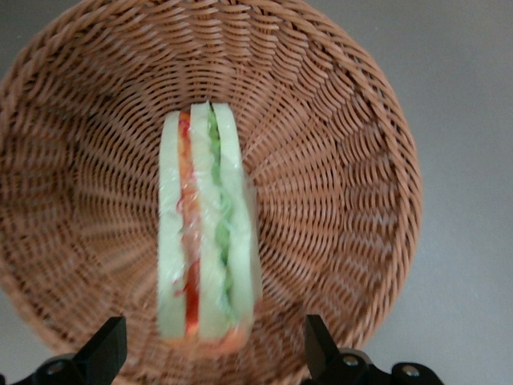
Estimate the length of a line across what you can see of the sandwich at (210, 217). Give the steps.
True size ≈ 16.2 cm
Endpoints: (208, 355), (212, 104)
Size in the image = √((212 − 208)² + (355 − 104)²) = 251 px
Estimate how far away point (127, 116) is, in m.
0.226
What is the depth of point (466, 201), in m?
0.255
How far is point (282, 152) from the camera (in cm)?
23.7
